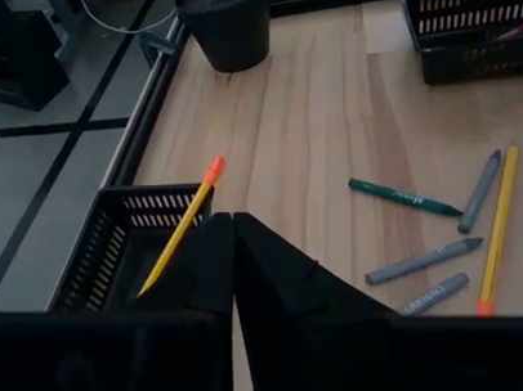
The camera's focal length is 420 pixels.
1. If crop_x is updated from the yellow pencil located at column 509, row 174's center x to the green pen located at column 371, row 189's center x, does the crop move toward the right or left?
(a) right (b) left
b
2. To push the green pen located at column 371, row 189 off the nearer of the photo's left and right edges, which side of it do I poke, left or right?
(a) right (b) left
b
